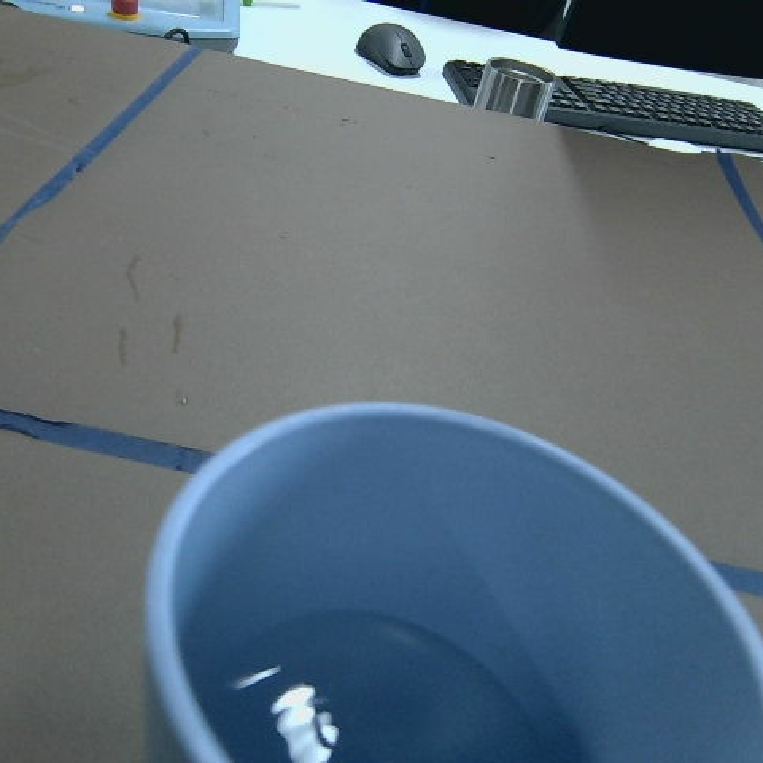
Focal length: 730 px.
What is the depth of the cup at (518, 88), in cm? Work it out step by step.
Actual span: about 5.7 cm
Opposite edges: (480, 79), (551, 97)
Span in the image = sqrt((551 - 480)^2 + (97 - 79)^2) = 73 px
Distance = focal length * actual span / span in the image = 730 * 5.7 / 73 = 57.0 cm
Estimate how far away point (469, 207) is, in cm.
42.5
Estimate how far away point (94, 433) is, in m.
0.25
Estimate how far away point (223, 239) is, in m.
0.35
